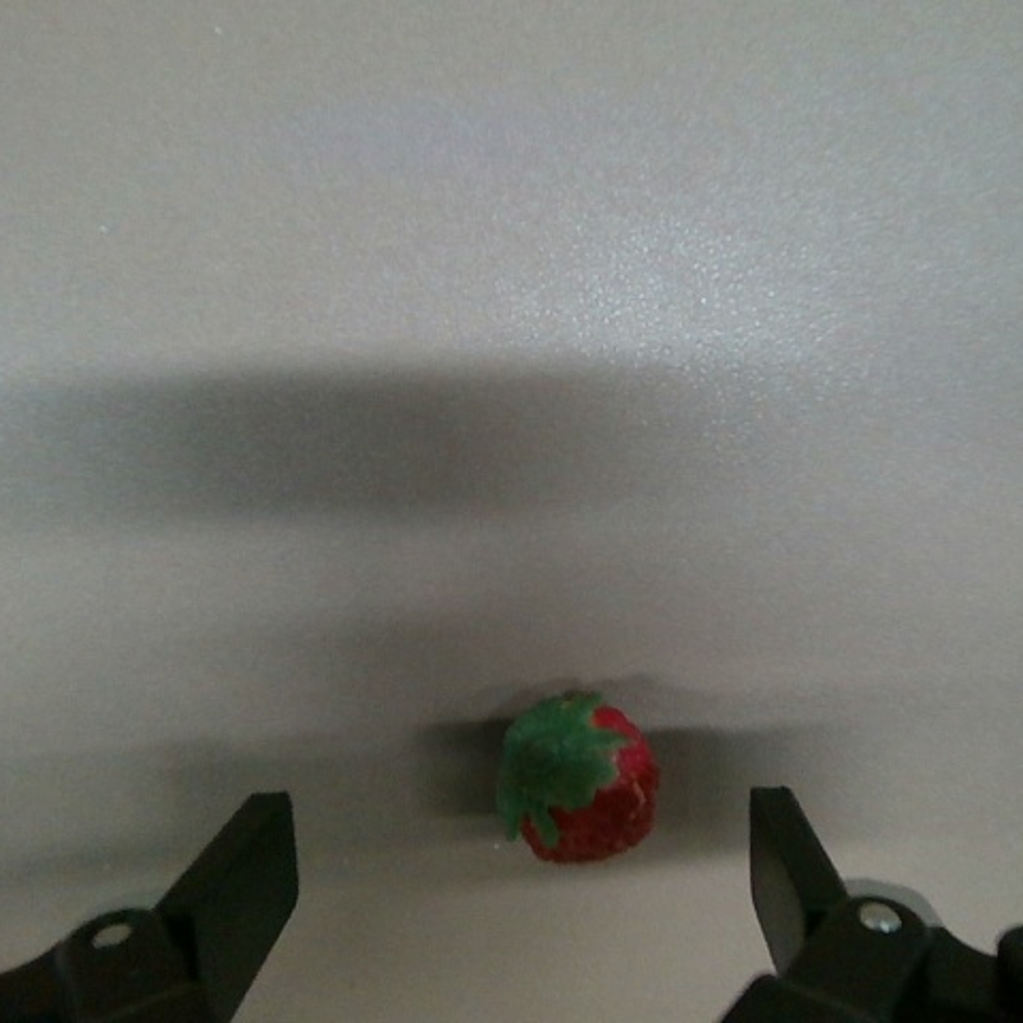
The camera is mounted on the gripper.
Input: Judging by the image, how wide do you think the strawberry is?
Output: 3.0 centimeters.
Input: Work out how far the strawberry is from the camera's viewpoint.
Output: 15.3 centimeters.
